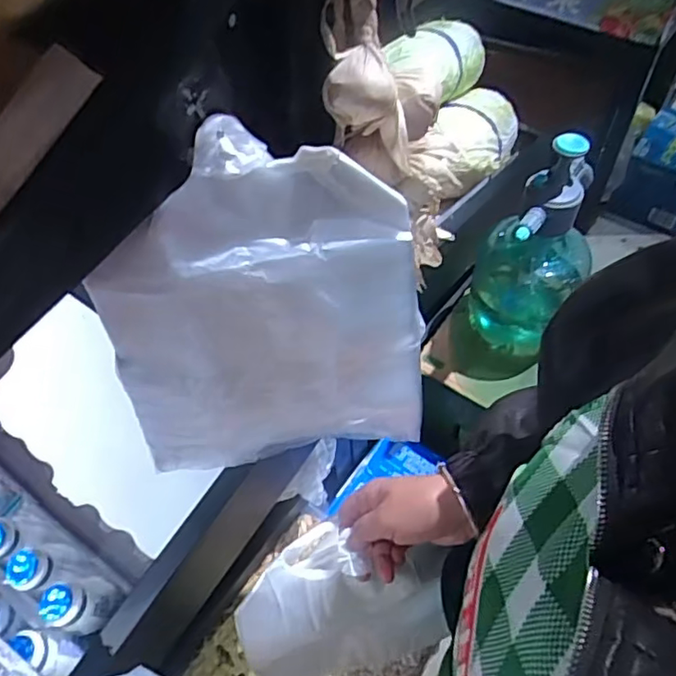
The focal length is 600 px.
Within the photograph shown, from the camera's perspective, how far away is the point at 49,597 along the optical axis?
58.2 cm

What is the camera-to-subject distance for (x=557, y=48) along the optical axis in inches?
60.74

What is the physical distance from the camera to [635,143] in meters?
1.850

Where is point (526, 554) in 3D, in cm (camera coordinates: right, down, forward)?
(9.6, 11.0, 30.7)

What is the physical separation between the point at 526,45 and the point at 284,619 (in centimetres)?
147.7

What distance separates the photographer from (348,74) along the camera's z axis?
39.3 centimetres

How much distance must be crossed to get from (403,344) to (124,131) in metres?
0.256

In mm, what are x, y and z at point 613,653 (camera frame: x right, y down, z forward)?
(95, 109, 208)

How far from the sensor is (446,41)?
89.8 centimetres

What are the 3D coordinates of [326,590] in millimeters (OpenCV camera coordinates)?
(-10, 221, 529)

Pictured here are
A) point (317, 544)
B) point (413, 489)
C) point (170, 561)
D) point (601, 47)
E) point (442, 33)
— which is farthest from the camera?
point (601, 47)

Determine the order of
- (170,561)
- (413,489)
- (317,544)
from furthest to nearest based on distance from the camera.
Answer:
1. (170,561)
2. (317,544)
3. (413,489)

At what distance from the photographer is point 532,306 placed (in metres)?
0.926

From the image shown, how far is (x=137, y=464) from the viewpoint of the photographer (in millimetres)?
686

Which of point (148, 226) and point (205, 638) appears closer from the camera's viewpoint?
point (148, 226)

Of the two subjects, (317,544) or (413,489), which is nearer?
(413,489)

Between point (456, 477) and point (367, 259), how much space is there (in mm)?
183

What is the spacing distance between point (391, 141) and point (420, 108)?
0.032 m

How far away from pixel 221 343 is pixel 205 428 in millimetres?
81

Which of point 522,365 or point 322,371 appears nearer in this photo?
point 322,371

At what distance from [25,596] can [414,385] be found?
1.471ft

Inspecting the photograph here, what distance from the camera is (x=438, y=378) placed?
0.933 metres

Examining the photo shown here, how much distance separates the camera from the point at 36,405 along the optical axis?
0.754m
